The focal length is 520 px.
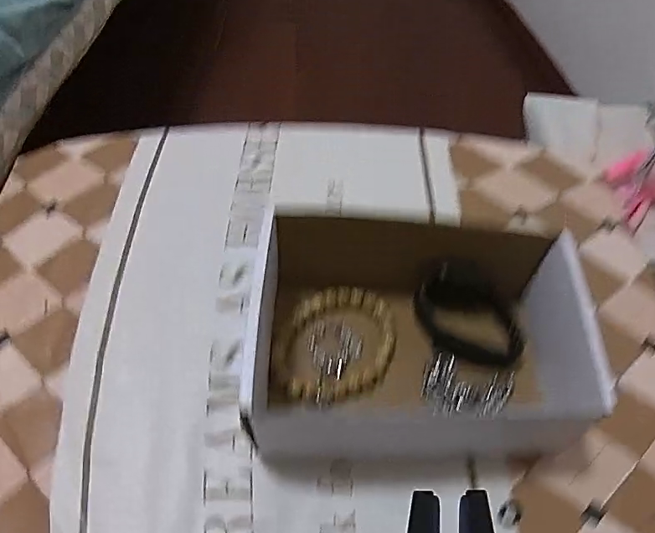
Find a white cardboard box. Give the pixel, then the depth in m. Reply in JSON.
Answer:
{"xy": [433, 426], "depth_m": 0.224}

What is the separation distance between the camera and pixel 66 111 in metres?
1.197

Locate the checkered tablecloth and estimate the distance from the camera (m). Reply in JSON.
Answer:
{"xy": [23, 338], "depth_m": 0.305}

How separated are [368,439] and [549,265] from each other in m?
0.156

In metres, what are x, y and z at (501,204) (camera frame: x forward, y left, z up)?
(0.400, -0.138, 0.054)

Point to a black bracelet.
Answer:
(471, 313)

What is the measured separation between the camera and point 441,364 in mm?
302

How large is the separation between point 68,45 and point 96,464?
58.9cm

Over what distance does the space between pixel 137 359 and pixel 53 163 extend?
0.229 meters

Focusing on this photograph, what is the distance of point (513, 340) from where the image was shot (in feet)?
1.012

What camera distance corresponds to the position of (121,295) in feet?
1.077

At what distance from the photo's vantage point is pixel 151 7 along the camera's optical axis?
1.577 m

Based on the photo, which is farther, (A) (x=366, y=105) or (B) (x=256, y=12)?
(B) (x=256, y=12)

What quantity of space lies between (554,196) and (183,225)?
0.303 m

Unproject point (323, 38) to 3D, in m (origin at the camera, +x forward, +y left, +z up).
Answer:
(1.442, 0.042, 0.686)

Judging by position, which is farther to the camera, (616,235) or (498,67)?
(498,67)

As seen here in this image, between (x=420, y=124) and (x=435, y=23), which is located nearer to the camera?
(x=420, y=124)

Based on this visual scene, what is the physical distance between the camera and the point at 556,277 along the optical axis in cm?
28.6

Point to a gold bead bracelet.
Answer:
[337,343]

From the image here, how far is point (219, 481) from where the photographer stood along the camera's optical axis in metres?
0.257

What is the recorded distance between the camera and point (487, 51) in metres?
1.494
